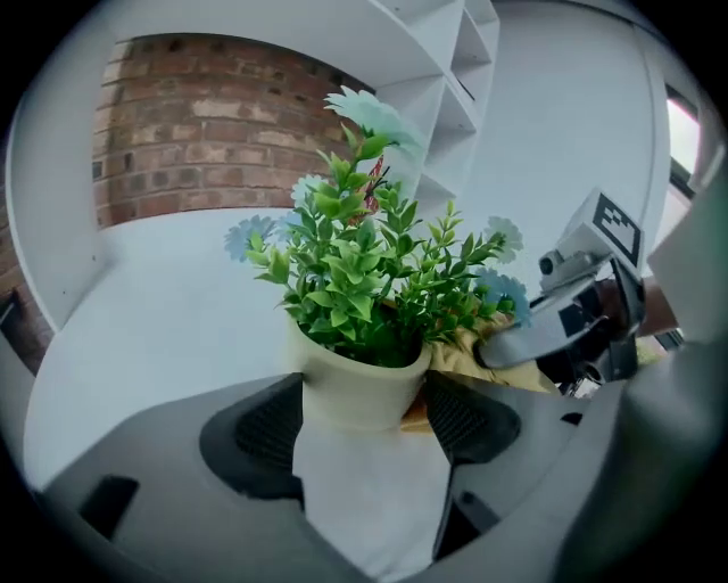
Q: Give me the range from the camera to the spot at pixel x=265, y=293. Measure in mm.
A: About 243 millimetres.
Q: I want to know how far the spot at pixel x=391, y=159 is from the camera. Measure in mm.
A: About 381 millimetres.
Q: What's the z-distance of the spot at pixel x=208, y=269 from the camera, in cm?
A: About 24.7 centimetres.
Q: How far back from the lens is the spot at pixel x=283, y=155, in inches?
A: About 15.3 inches.
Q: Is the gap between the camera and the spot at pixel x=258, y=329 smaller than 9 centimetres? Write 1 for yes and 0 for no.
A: 0
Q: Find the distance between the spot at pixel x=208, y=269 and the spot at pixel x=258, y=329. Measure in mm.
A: About 186 millimetres.
